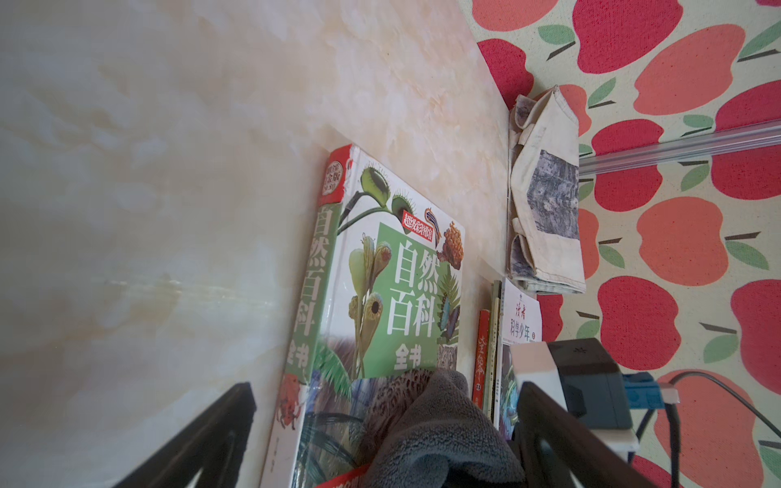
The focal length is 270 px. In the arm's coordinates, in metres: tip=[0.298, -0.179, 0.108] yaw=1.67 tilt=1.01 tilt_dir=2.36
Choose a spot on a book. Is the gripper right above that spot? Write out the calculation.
Book: pixel (378, 310)
Going straight down, the gripper lands at: (257, 345)
Gap right in the image ~ 0.071 m
Gap up in the image ~ 0.013 m
Image right, in the arm's axes = (cos(yaw), sin(yaw)) = (cos(1.67), sin(1.67)) = (-0.099, 0.995)
Image up, in the arm's axes = (-sin(yaw), cos(yaw)) = (-0.995, -0.099)
Move = gap right * image right + gap up * image up = 0.071 * (-0.099, 0.995) + 0.013 * (-0.995, -0.099) = (-0.020, 0.069) m
New position = tip + move = (0.298, -0.179) + (-0.020, 0.069) = (0.278, -0.110) m
Distance to move = sqrt((-0.020)**2 + 0.069**2) = 0.072 m
Lined up (within 0.02 m)? 0.072 >= 0.02, so no
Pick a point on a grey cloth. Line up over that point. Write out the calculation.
Grey cloth: pixel (443, 446)
Going straight down, the gripper lands at: (257, 345)
Gap right in the image ~ 0.074 m
Gap up in the image ~ -0.056 m
Image right, in the arm's axes = (cos(yaw), sin(yaw)) = (cos(1.67), sin(1.67)) = (-0.099, 0.995)
Image up, in the arm's axes = (-sin(yaw), cos(yaw)) = (-0.995, -0.099)
Move = gap right * image right + gap up * image up = 0.074 * (-0.099, 0.995) + (-0.056) * (-0.995, -0.099) = (0.048, 0.079) m
New position = tip + move = (0.298, -0.179) + (0.048, 0.079) = (0.346, -0.100) m
Distance to move = sqrt(0.048**2 + 0.079**2) = 0.092 m
Lined up before the move (within 0.02 m)? 0.092 >= 0.02, so no
